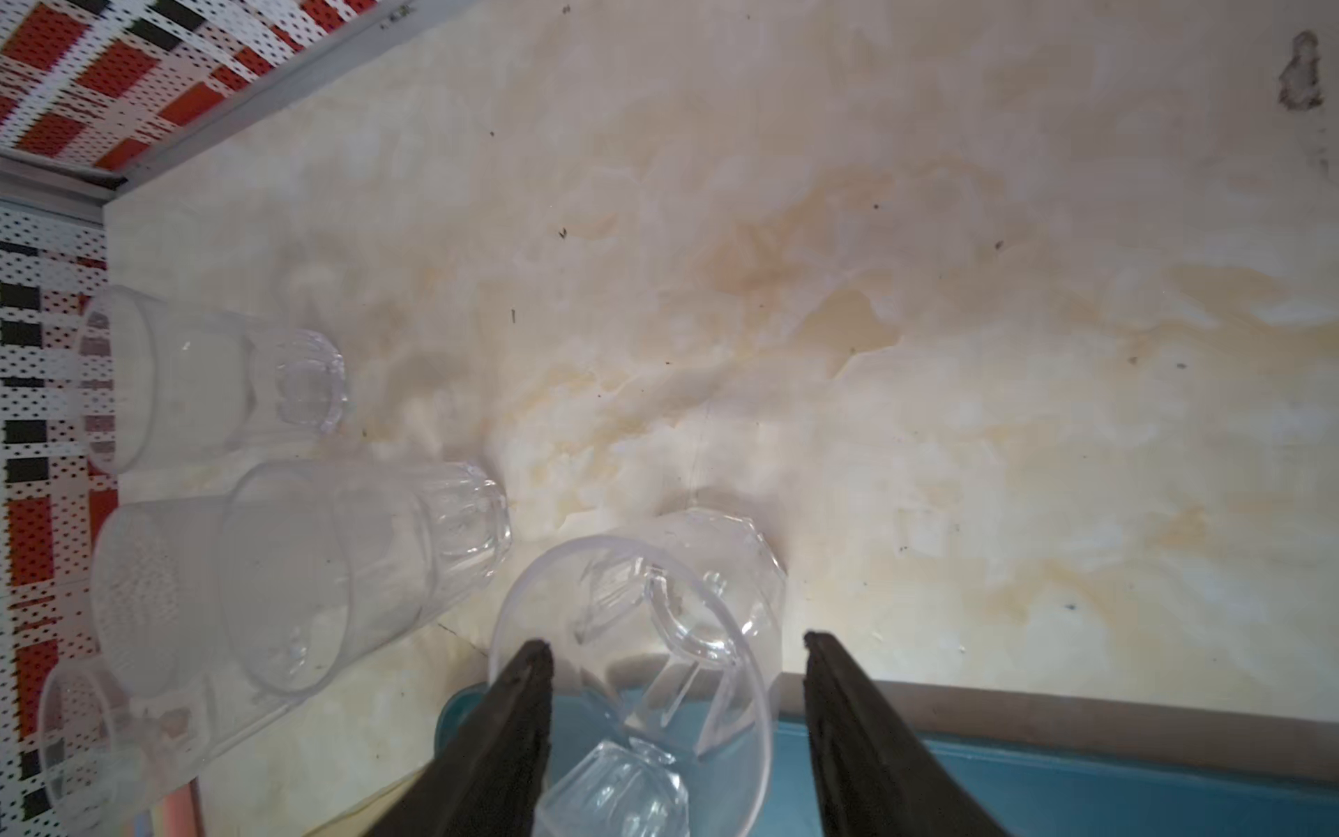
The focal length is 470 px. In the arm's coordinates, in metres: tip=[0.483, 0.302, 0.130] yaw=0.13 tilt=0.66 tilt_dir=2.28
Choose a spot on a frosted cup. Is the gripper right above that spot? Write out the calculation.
Frosted cup: pixel (192, 381)
Where the gripper would land: (779, 561)
Offset right in the image ≈ -0.264 m
Offset up in the image ≈ 0.072 m
Image right, in the arm's axes = (cos(yaw), sin(yaw)) = (cos(0.13), sin(0.13)) = (0.992, 0.130)
Image up, in the arm's axes = (-sin(yaw), cos(yaw)) = (-0.130, 0.992)
Move = offset right * image right + offset up * image up = -0.264 * (0.992, 0.130) + 0.072 * (-0.130, 0.992) = (-0.271, 0.037) m
Goal = tip + move = (0.483, 0.302) + (-0.271, 0.037) = (0.212, 0.339) m
Distance to move = sqrt((-0.271)^2 + 0.037^2) = 0.274 m
Lined up (within 0.02 m)? 0.274 >= 0.02, so no
